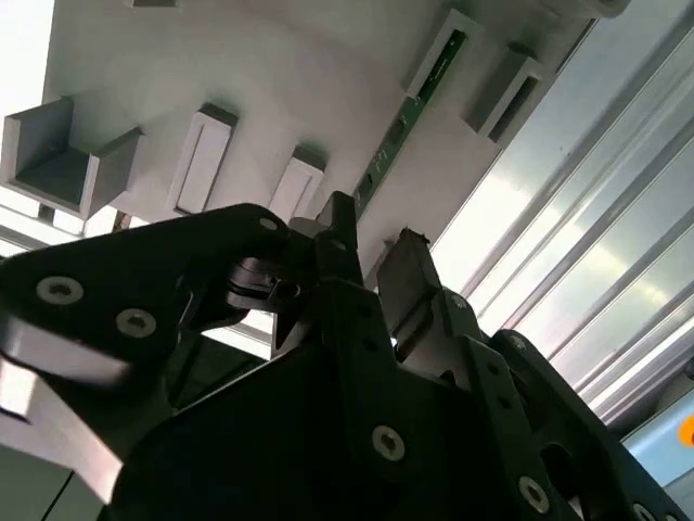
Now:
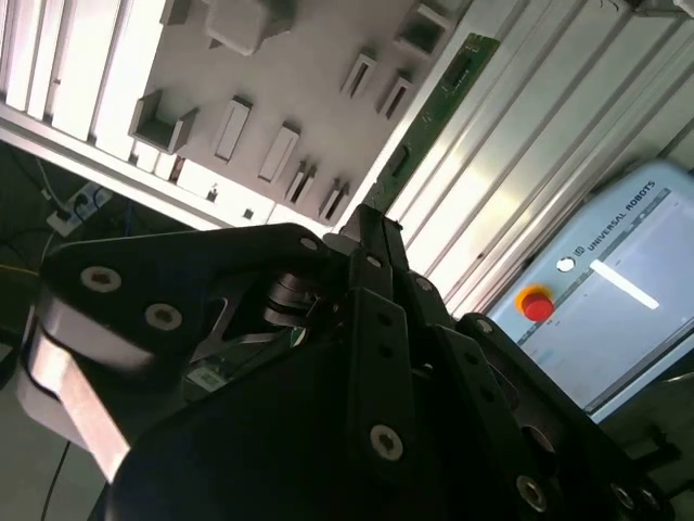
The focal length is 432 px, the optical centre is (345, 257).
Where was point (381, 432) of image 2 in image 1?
on the gripper
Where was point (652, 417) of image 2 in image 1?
out of view
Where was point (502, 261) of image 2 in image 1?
[648, 354]
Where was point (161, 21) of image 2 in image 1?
out of view
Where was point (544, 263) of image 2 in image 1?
out of view
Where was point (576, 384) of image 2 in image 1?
out of view
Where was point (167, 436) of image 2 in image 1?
on the gripper
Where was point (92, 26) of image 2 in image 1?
out of view
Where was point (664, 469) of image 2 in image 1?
out of view
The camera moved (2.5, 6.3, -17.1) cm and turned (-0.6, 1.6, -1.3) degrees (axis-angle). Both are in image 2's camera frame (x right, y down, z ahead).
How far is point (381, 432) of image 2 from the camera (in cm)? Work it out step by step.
Same point in image 1: it moves with the camera, so can't triangulate
Depth by eye ≈ 6.7 cm
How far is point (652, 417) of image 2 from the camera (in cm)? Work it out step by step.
Same point in image 1: out of view, so can't triangulate
Depth by eye ≈ 181.3 cm
